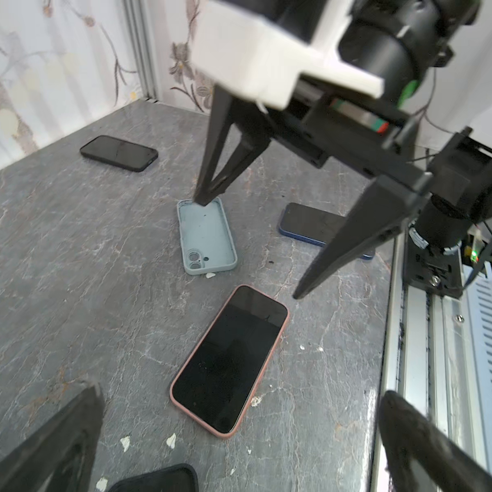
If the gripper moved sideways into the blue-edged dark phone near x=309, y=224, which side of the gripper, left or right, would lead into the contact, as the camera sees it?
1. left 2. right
2
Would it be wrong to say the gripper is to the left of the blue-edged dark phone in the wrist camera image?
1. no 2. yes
1
